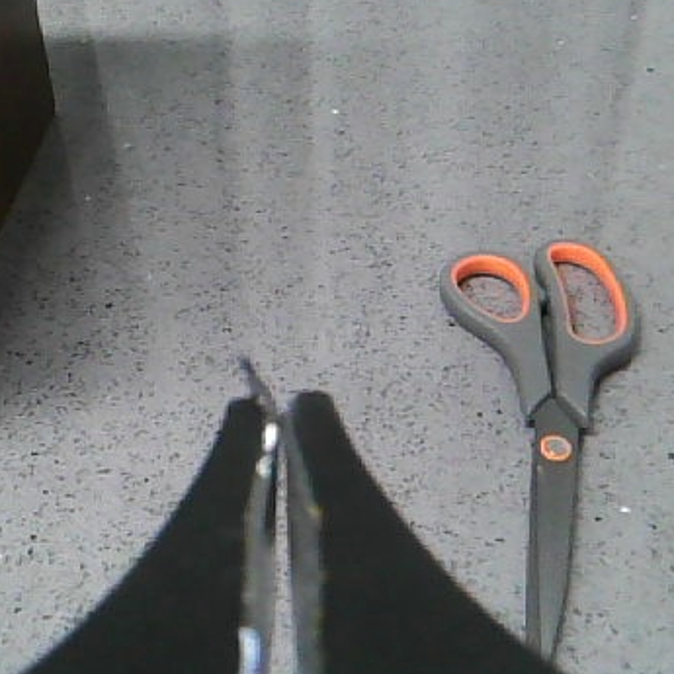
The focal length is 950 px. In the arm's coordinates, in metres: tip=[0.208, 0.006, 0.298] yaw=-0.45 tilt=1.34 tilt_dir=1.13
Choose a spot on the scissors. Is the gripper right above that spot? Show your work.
Scissors: at (549, 381)
Going straight down, the gripper lands: below the picture
Offset right in the picture ≈ 0.093 m
Offset up in the picture ≈ 0.177 m
Picture right, in the arm's axes = (cos(yaw), sin(yaw)) = (cos(-0.45), sin(-0.45)) = (0.900, -0.435)
Picture up, in the arm's axes = (-sin(yaw), cos(yaw)) = (0.435, 0.900)
Move = offset right * picture right + offset up * picture up = 0.093 * (0.900, -0.435) + 0.177 * (0.435, 0.900) = (0.161, 0.119) m
New position = tip + move = (0.208, 0.006) + (0.161, 0.119) = (0.369, 0.125) m
Length of the move = sqrt(0.161^2 + 0.119^2) = 0.200 m
Lined up (within 0.02 m)? 0.200 >= 0.02, so no
